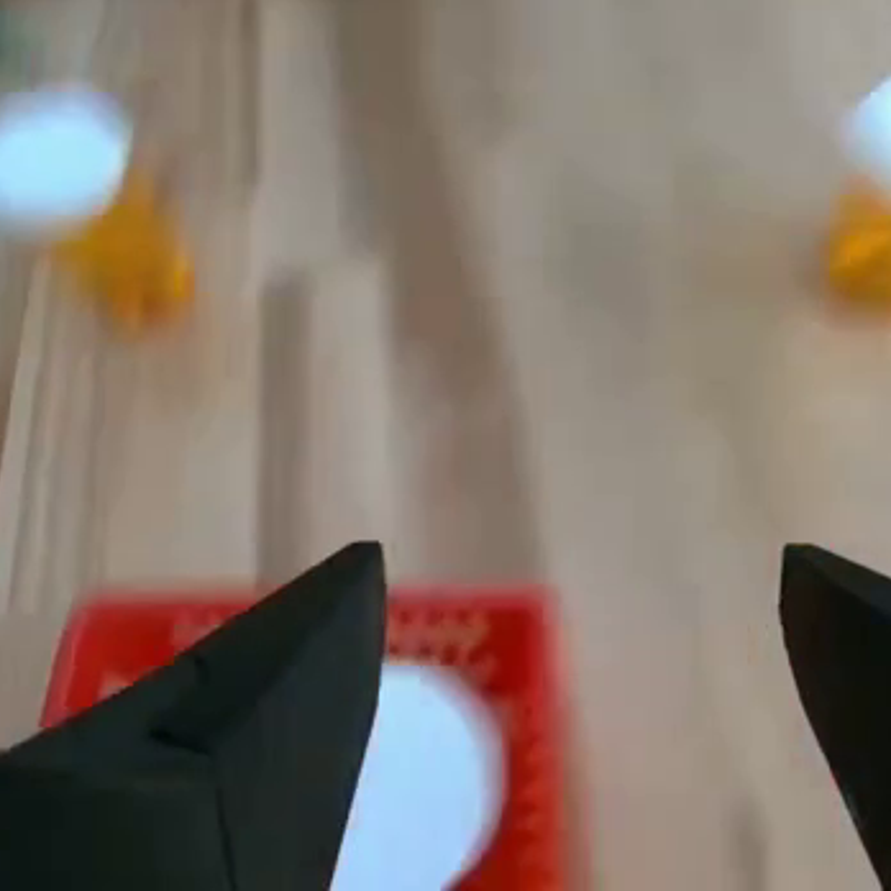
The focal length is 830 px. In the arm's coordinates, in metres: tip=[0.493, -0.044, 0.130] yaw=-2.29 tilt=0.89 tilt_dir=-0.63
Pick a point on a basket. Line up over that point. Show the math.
Basket: at (528, 641)
Going straight down, the gripper lands at: (613, 747)
Error right in the image ≈ -0.017 m
Error up in the image ≈ 0.013 m
Image right, in the arm's axes = (cos(yaw), sin(yaw)) = (cos(-2.29), sin(-2.29)) = (-0.659, -0.752)
Image up, in the arm's axes = (-sin(yaw), cos(yaw)) = (0.752, -0.659)
Move = error right × image right + error up × image up = -0.017 × (-0.659, -0.752) + 0.013 × (0.752, -0.659) = (0.021, 0.004) m
Goal = tip + move = (0.493, -0.044) + (0.021, 0.004) = (0.514, -0.040) m
Length of the move = √(0.021² + 0.004²) = 0.021 m
Lined up before the move (within 0.02 m)? 0.021 ≥ 0.02, so no
